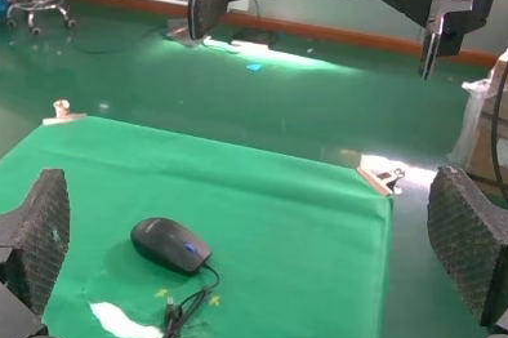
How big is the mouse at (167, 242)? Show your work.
Real size: about 10.3 cm
Edge pixels: (134, 226), (208, 263)
Size in the image = sqrt((208 - 134)^2 + (263 - 226)^2) = 83 px
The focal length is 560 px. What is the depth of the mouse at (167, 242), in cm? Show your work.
Depth = focal length * real size / size in the image = 560 * 10.3 / 83 = 69.5 cm
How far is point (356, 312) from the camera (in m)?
0.64
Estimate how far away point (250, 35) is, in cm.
336.0
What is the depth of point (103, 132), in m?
0.93
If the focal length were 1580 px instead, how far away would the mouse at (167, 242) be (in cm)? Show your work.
Depth = focal length * real size / size in the image = 1580 * 10.3 / 83 = 196.1 cm
